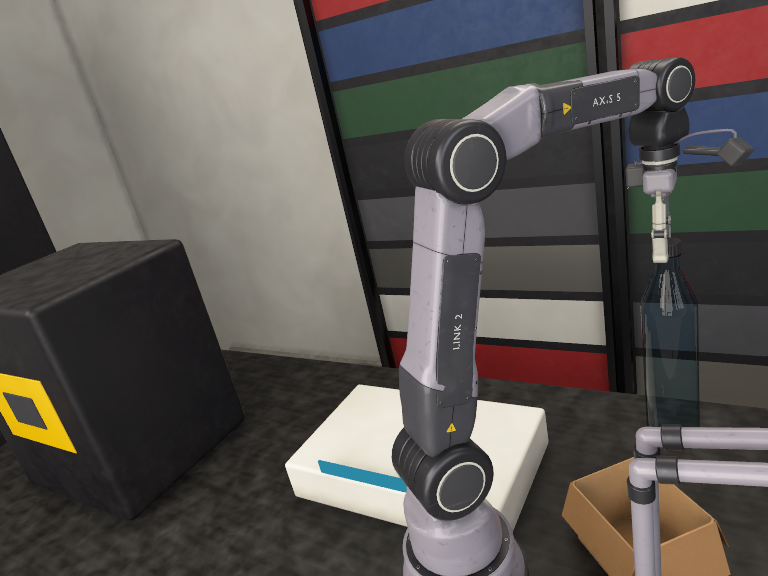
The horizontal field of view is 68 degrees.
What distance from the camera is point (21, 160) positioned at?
10.213ft

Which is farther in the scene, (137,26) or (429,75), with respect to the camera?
(137,26)

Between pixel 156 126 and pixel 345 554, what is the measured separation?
2.945 metres

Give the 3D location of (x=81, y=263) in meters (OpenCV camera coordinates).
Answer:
(-0.684, -0.055, 1.276)

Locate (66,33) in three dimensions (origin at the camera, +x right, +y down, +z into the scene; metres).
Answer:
(-1.862, -1.493, 3.307)

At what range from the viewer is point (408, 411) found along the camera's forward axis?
646 mm

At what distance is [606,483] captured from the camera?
36.60 inches

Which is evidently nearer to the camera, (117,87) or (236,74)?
(236,74)

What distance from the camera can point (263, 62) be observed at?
273.3 cm

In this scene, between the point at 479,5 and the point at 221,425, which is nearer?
the point at 221,425

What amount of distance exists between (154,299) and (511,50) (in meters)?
1.314

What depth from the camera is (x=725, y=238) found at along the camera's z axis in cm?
172.1

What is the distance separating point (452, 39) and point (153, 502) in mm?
1611

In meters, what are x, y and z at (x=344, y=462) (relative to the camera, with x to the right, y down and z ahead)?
(-0.078, 0.346, 1.119)

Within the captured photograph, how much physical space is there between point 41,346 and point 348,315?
7.135ft

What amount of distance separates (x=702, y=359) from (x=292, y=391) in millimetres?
1379

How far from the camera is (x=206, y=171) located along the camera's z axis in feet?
10.623

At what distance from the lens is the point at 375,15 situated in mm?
1951

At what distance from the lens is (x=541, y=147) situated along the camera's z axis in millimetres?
1871

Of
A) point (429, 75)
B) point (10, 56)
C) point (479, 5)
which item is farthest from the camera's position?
point (10, 56)

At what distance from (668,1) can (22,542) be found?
2087 mm

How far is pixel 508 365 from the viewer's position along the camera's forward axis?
2.311 meters

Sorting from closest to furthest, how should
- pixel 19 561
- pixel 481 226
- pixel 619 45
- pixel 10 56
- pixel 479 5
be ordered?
pixel 481 226 → pixel 19 561 → pixel 619 45 → pixel 479 5 → pixel 10 56
